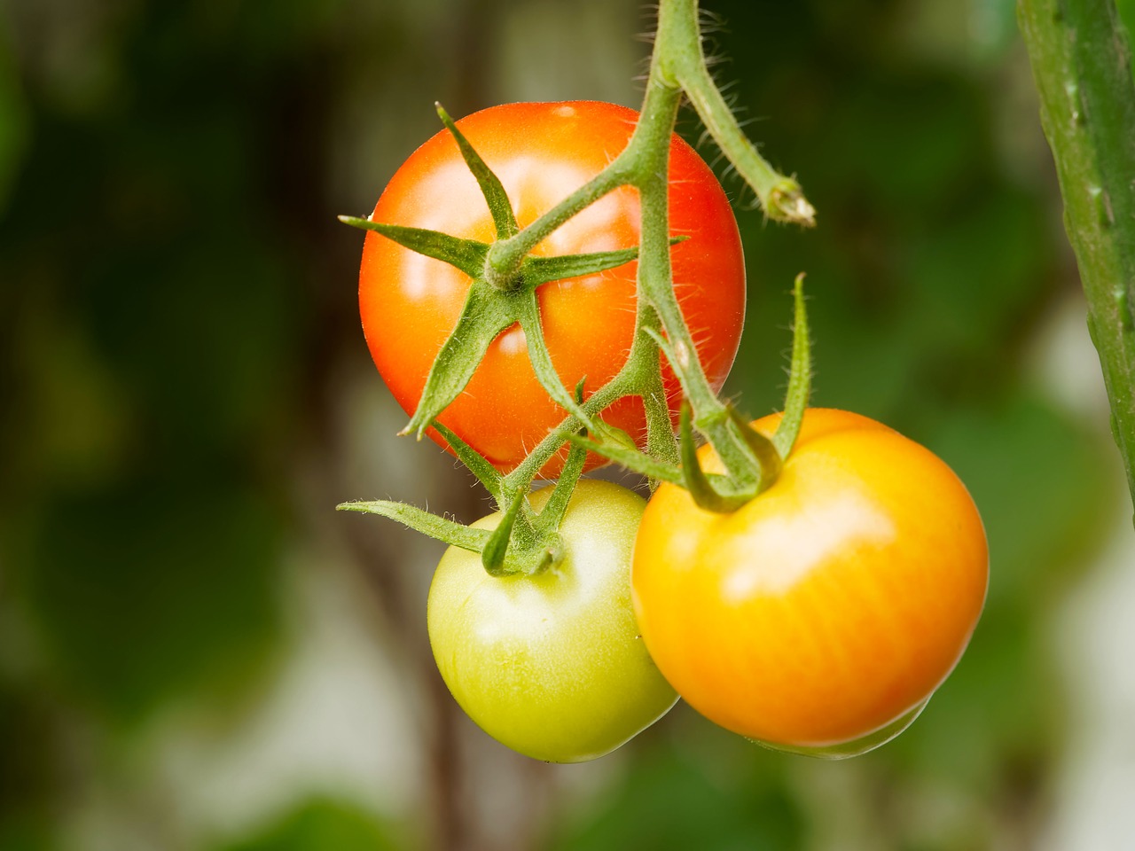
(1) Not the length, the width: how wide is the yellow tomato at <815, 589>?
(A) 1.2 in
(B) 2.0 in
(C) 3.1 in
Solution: (B)
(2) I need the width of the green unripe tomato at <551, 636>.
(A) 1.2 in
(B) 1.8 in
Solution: (B)
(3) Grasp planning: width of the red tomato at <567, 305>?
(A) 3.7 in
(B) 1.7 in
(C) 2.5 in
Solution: (C)
